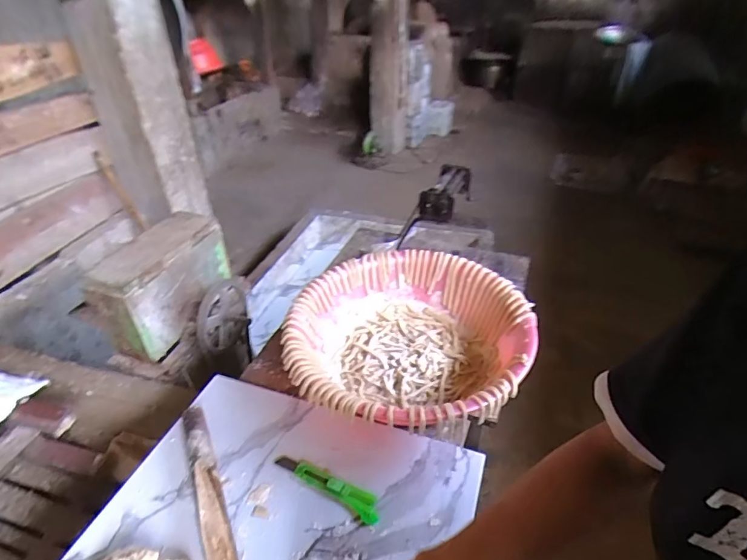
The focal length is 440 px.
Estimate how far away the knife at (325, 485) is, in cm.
65.2
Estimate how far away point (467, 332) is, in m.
0.747
